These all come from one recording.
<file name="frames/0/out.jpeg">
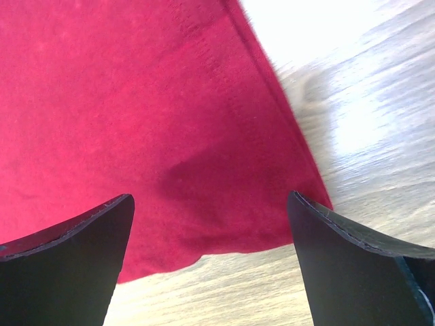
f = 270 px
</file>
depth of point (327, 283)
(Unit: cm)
Around 9 centimetres.
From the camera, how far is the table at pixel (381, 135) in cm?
Approximately 14 centimetres.
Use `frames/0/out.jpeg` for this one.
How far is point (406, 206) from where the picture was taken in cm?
Point (406, 206) sits about 15 centimetres away.
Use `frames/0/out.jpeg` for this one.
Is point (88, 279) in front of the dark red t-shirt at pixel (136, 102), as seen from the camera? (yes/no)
yes
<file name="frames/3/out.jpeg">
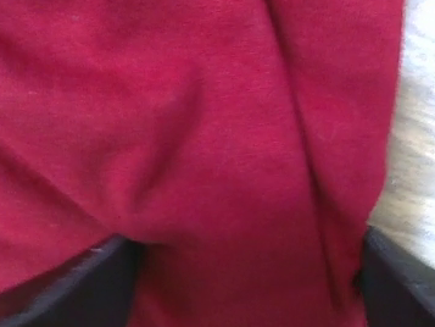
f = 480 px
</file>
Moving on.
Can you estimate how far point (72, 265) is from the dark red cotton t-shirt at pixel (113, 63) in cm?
I get 5 centimetres.
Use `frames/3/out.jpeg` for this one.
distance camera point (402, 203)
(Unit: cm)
I'd say 14 centimetres.
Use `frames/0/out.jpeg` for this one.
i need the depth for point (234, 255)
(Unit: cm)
Estimated at 18 centimetres.
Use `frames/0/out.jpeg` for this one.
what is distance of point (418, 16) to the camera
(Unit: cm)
12 centimetres or so.
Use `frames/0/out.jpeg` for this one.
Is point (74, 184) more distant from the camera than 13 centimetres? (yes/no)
yes
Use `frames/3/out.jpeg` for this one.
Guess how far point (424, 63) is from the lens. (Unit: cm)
Maybe 13 centimetres.
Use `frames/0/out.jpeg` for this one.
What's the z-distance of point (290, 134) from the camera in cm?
It's 15 centimetres away.
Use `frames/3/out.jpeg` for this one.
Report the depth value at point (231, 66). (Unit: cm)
Around 13 centimetres.
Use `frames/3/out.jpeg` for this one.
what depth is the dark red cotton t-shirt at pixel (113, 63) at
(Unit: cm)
About 13 centimetres from the camera.
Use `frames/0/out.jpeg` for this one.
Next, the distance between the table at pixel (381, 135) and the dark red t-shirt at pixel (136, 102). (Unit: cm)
roughly 14 centimetres
